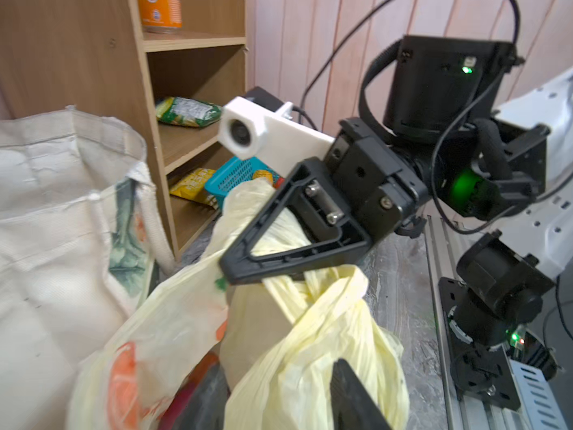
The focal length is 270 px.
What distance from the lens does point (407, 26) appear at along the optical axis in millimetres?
544

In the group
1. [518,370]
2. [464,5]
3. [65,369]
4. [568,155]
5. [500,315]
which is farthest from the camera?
[464,5]

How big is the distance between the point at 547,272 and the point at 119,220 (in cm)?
43.8

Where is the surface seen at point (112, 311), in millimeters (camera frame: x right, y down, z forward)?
(-135, 70, 206)

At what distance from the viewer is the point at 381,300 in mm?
461

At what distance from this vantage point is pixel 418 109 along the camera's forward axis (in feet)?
0.63

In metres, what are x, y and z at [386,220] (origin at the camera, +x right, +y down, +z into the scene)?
(0.053, 0.003, 0.148)

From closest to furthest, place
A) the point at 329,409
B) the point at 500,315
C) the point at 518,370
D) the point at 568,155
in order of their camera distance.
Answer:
the point at 329,409
the point at 568,155
the point at 500,315
the point at 518,370

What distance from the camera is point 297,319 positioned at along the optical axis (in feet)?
0.45

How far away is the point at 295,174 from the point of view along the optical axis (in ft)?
0.57

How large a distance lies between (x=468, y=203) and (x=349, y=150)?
0.12 meters

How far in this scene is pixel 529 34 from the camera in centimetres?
49.8

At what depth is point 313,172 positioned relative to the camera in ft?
0.56

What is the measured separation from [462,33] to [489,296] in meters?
0.46

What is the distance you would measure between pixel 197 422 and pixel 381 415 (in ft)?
0.15

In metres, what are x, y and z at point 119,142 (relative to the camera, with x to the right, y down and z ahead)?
(-0.204, -0.083, 0.326)

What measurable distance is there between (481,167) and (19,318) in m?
0.34

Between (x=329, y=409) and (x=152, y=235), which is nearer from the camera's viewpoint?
(x=329, y=409)

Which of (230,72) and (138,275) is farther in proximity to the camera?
(230,72)

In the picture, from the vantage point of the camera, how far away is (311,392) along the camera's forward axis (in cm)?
12.1

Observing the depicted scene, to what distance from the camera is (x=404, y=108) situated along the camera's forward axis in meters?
0.20
